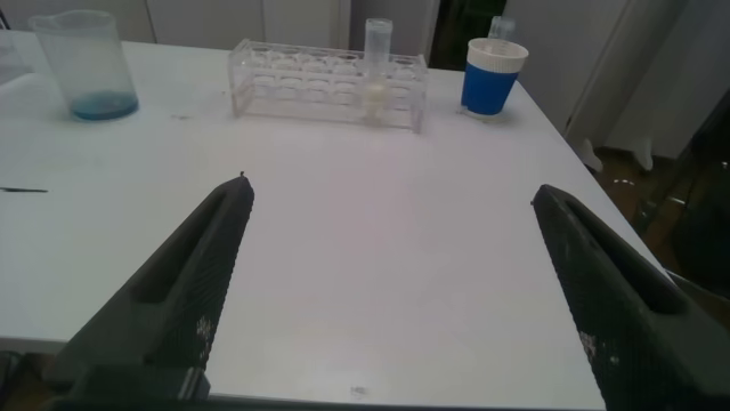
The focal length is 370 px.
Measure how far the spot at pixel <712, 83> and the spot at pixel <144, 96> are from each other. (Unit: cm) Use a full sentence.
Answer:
The vector from the spot at pixel <712, 83> to the spot at pixel <144, 96> has a length of 214.2 cm.
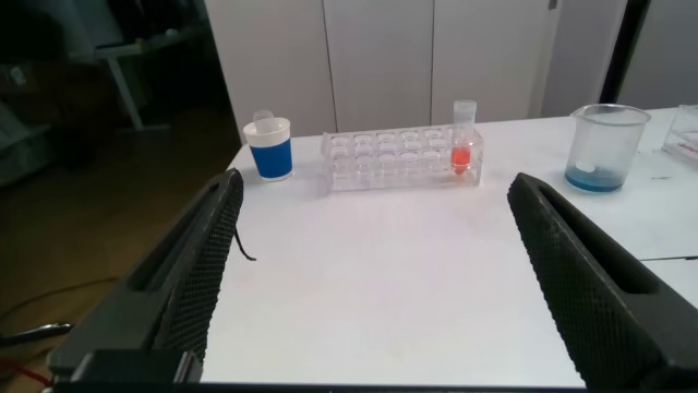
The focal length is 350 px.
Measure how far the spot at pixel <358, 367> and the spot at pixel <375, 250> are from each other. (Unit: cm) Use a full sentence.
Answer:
The vector from the spot at pixel <358, 367> to the spot at pixel <375, 250> has a length of 15.5 cm.
